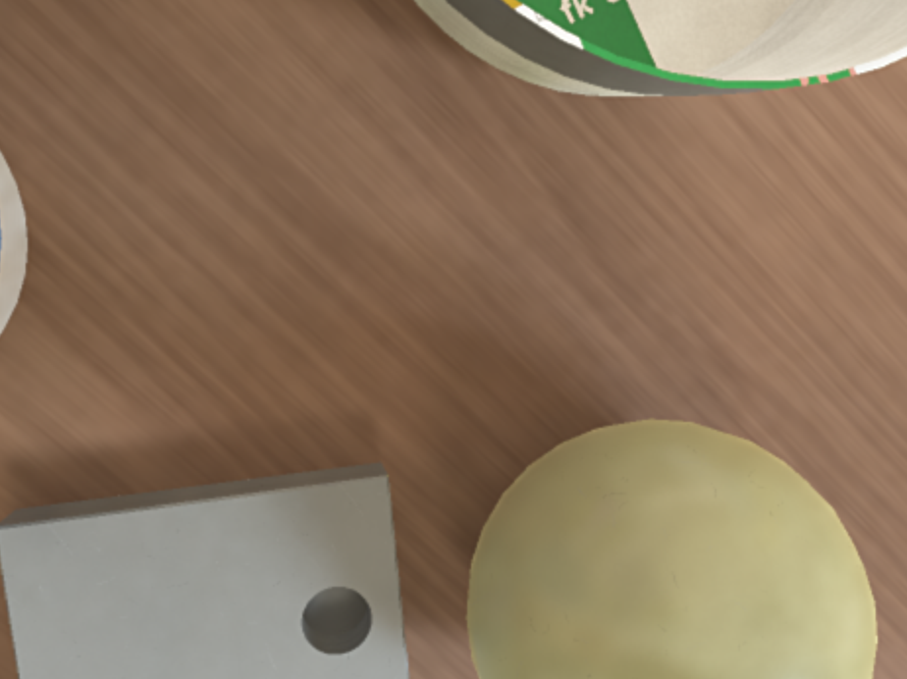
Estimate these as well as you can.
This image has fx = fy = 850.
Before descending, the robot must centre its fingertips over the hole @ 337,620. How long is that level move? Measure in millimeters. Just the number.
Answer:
12
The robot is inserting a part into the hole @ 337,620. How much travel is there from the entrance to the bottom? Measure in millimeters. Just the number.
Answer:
9
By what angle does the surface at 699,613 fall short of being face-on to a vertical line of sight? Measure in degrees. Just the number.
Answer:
23
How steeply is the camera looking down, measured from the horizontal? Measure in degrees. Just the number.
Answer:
78
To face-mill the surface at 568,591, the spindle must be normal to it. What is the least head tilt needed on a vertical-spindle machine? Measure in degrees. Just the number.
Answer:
50
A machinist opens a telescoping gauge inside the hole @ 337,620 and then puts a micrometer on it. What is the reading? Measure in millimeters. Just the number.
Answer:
13
